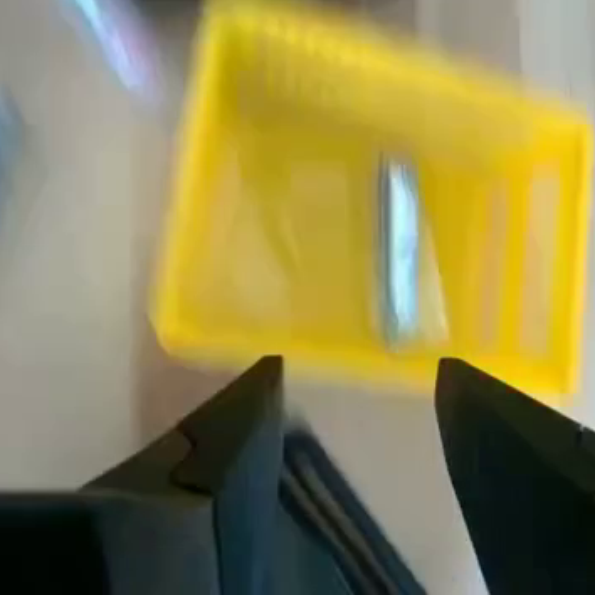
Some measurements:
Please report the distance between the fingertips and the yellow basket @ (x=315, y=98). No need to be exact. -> 14 cm
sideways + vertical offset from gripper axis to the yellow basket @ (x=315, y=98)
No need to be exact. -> 1 cm left and 5 cm up
